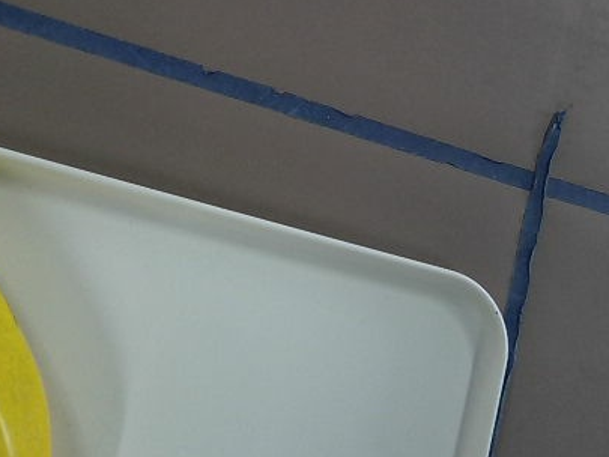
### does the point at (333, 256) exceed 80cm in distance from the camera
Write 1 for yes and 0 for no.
0

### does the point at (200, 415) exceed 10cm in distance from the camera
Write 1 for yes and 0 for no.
1

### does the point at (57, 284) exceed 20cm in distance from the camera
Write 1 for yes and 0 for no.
1

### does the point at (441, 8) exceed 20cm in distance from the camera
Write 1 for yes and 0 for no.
1

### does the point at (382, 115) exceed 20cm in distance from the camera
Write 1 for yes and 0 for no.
1

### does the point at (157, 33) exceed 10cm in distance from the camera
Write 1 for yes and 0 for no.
1

